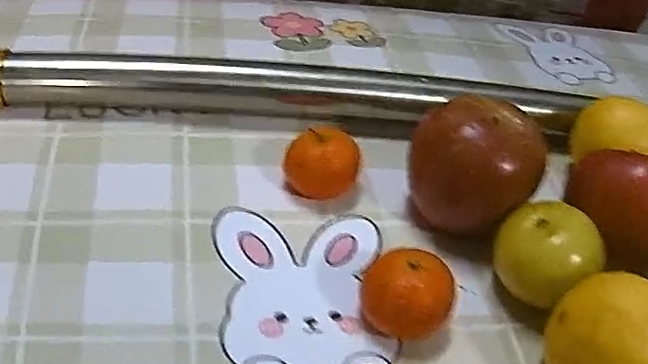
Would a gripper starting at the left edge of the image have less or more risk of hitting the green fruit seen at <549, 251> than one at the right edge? less
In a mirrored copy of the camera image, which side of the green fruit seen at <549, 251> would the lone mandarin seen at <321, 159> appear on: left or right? right
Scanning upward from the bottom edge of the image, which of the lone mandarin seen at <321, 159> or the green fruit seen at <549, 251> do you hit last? the lone mandarin
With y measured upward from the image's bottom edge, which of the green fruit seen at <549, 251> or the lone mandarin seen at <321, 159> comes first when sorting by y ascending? the green fruit
